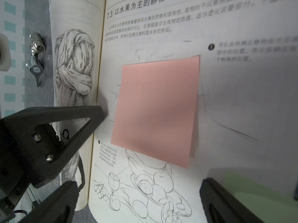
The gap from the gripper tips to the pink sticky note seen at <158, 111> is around 2.4 inches.
